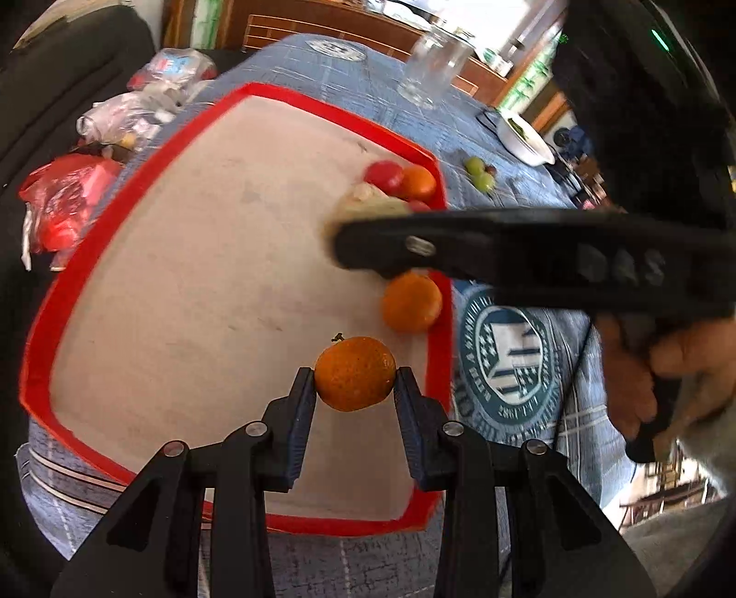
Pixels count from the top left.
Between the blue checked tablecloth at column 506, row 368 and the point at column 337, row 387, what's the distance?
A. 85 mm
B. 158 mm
B.
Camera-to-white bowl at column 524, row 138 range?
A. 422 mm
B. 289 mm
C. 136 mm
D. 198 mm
A.
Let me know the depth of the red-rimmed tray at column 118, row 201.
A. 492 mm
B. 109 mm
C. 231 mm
B.
